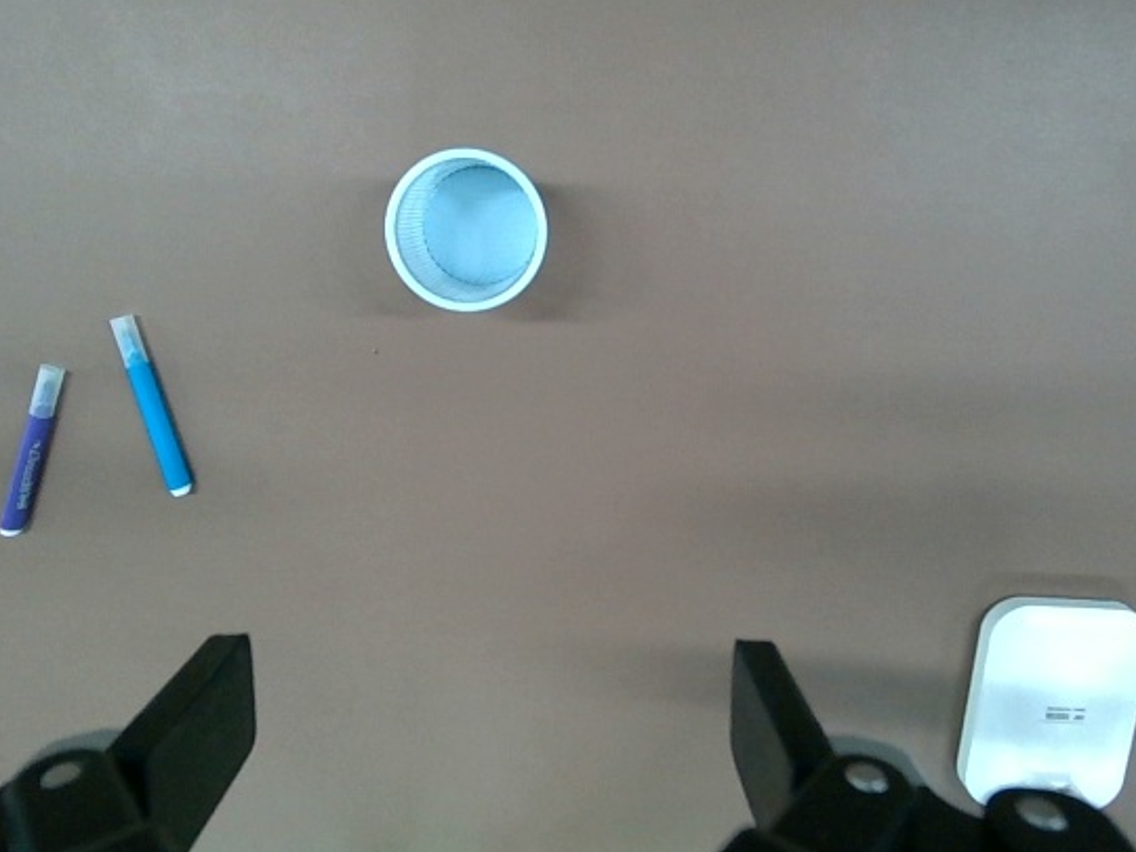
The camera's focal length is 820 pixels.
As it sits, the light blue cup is 8 cm tall.
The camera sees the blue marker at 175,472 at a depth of 57 cm.
